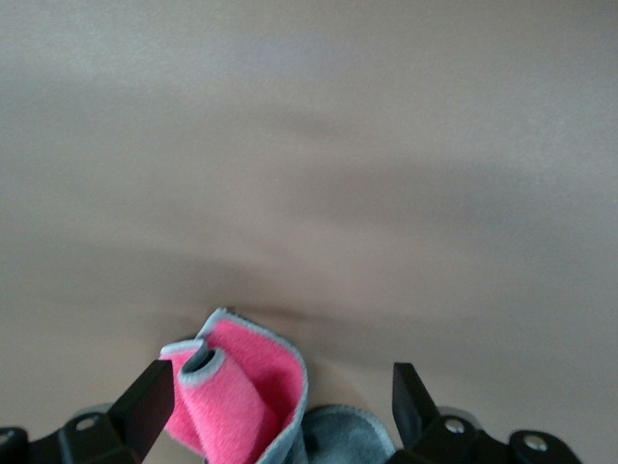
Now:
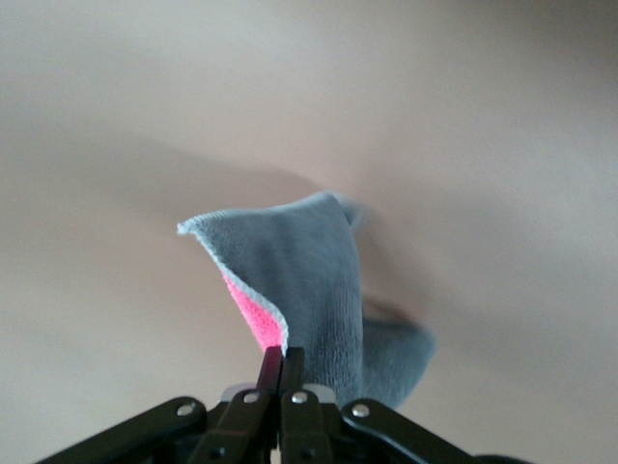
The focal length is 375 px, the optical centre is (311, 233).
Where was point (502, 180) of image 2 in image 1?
[412, 150]
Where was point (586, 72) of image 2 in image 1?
out of view
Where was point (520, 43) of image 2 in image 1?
out of view
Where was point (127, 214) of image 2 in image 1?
out of view
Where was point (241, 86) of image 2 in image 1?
out of view
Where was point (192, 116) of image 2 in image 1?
out of view
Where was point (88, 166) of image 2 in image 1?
out of view
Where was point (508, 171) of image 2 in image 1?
[418, 133]
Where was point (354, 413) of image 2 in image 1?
on the gripper
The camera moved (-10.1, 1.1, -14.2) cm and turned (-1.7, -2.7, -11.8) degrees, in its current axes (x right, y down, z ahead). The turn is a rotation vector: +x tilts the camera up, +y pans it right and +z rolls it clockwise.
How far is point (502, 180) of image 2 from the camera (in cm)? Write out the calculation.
Same point in image 1: (412, 150)
Lens distortion: small
Corrected for the turn = (412, 150) rotated by (1.7, 2.7, 11.8) degrees = (448, 162)
Shift in x = 448 − 502 = -54 px
Pixels from centre = 448 − 311 = 137 px
Depth = (focal length × move right − pixels from centre × move ahead) ÷ shift = (375 × (-10.1) − 137 × (-14.2)) ÷ (-54) = (-3787.5 − (-1945.4)) ÷ (-54) = -1842.1 ÷ (-54) = 34.1 cm
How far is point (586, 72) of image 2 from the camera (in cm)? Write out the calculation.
Same point in image 1: out of view, so can't triangulate
Estimated depth ≈ 30.3 cm
